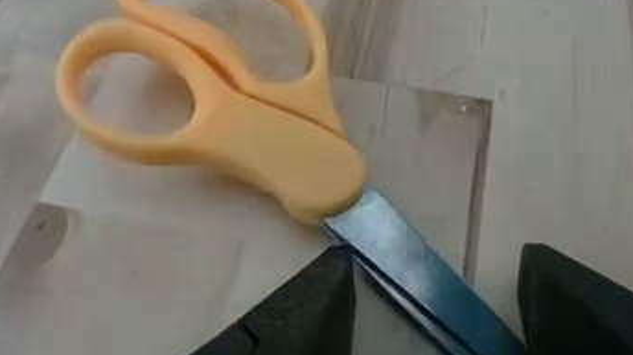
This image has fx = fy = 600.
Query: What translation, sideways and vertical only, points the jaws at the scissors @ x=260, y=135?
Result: 3.3 cm to the left / 2.2 cm up
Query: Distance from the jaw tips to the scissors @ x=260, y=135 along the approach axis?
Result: 1.2 cm
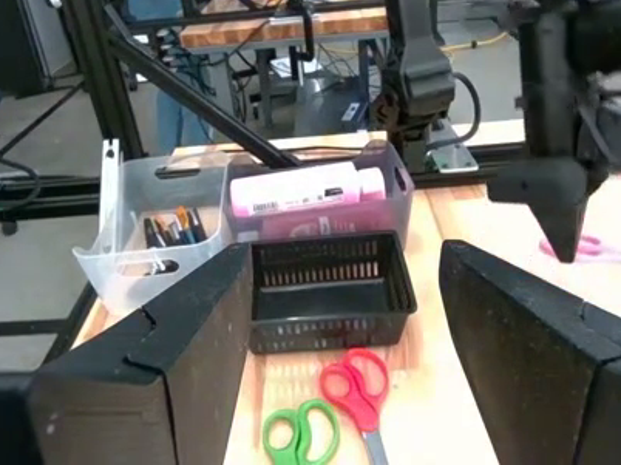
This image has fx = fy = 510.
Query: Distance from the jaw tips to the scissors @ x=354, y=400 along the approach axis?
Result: 20.7 cm
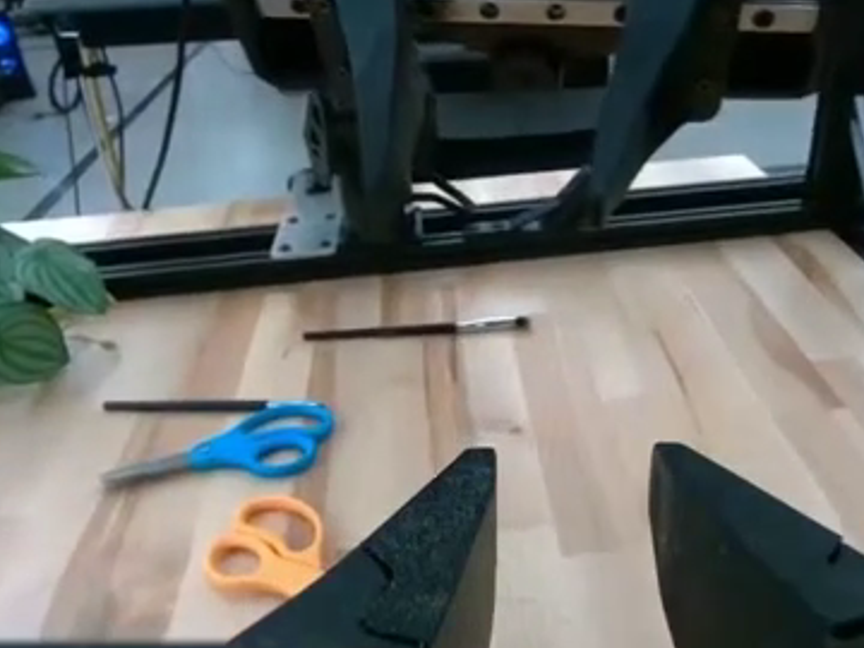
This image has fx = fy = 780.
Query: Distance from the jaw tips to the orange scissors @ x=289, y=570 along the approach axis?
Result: 19.6 cm
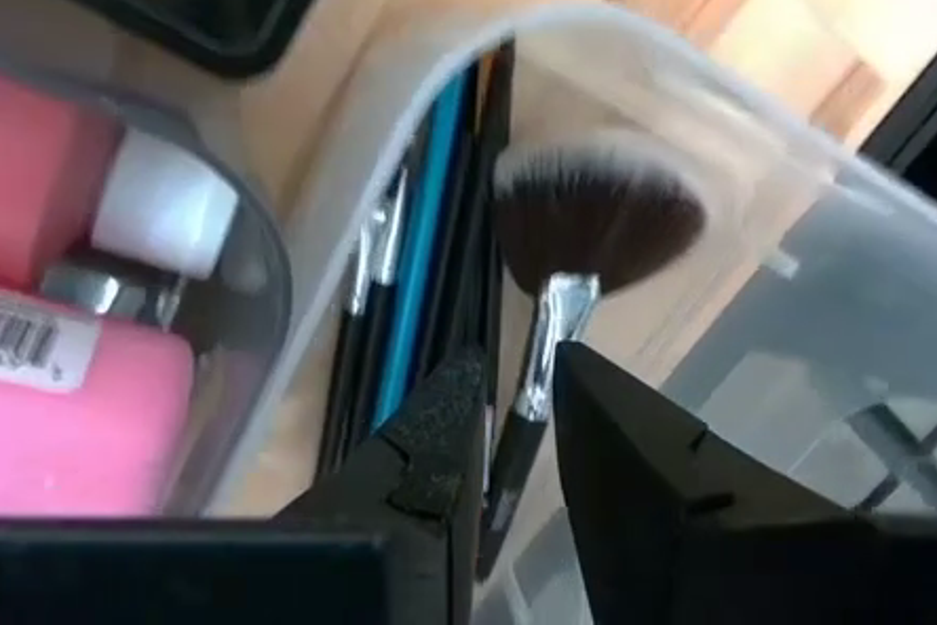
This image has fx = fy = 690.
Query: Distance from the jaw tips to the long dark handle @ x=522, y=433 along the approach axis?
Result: 7.0 cm
